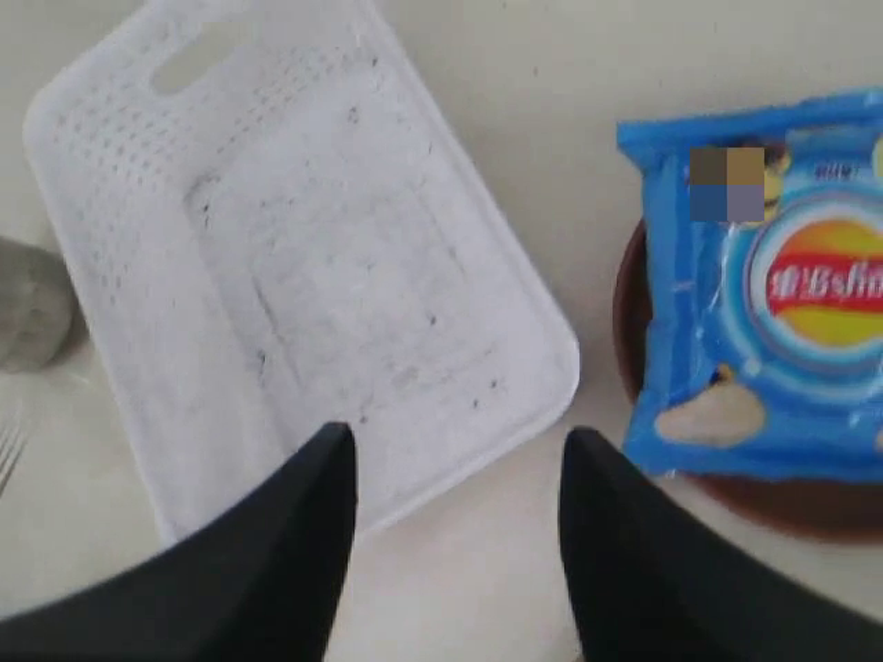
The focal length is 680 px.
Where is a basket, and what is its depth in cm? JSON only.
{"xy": [302, 275], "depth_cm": 32.9}
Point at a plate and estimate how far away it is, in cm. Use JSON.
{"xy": [773, 504], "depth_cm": 24.5}
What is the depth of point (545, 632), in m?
0.269
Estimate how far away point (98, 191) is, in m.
0.320
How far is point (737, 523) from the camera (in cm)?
25.6
